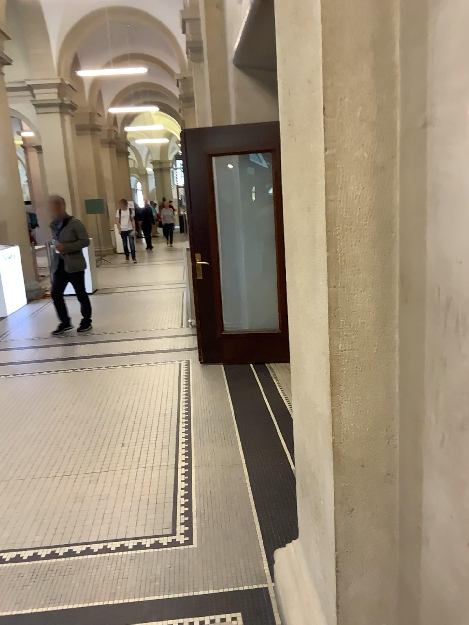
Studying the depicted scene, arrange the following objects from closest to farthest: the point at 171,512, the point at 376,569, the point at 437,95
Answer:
the point at 437,95, the point at 376,569, the point at 171,512

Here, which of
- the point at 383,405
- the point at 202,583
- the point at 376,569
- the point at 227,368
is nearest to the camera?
the point at 383,405

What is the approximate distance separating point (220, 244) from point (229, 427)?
1974 millimetres

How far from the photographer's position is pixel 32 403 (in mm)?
4270

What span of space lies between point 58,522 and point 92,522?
0.18 metres

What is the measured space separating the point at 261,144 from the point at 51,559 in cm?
353

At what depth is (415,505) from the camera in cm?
126

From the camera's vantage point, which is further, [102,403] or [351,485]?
[102,403]

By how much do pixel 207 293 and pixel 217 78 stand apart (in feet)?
6.61

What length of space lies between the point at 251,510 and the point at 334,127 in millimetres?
2028

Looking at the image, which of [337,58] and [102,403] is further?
[102,403]

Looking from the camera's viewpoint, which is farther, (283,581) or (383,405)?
(283,581)

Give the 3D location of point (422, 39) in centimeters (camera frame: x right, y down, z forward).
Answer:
(37, -53, 102)

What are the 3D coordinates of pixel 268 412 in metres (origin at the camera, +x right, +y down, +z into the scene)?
(0.24, 0.74, 3.77)

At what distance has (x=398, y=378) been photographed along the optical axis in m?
1.28

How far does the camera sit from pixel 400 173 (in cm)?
117

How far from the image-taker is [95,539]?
247 centimetres

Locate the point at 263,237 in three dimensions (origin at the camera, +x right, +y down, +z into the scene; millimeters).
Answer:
(264, -689, 4852)

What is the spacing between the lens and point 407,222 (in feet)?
3.79

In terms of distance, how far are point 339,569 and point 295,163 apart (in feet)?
3.69

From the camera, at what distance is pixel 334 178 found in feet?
3.93

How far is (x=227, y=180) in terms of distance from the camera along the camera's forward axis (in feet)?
16.1

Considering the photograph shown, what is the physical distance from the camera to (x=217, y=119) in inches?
191
